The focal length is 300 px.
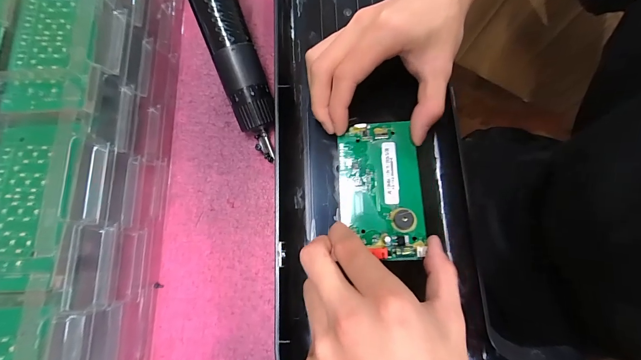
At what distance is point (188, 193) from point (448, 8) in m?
0.244

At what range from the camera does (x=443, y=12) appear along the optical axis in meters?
0.218

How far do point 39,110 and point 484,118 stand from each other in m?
0.753

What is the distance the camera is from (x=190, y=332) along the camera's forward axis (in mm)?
224

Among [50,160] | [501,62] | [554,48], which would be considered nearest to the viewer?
[50,160]

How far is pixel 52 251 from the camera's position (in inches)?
7.07

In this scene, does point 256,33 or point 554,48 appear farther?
point 554,48

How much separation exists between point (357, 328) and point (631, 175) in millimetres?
250

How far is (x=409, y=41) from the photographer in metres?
0.207

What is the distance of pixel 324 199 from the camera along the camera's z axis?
246 mm

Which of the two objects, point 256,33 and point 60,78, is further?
point 256,33

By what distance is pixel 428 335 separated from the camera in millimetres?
151

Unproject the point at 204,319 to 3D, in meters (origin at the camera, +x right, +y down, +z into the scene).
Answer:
(-0.086, 0.104, 0.226)

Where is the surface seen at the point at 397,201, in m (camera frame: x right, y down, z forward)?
(0.057, 0.016, 0.227)

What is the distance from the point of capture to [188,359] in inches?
8.64

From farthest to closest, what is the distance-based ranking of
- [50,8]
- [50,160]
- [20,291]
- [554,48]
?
[554,48]
[50,8]
[50,160]
[20,291]

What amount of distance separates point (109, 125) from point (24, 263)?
10.4cm

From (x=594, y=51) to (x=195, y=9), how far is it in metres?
0.504

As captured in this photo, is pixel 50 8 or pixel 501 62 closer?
pixel 50 8

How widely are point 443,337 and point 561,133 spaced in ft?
2.200

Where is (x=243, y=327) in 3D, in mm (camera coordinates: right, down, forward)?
(-58, 110, 226)

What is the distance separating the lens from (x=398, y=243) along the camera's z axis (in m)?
0.219

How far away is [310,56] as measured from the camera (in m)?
0.232
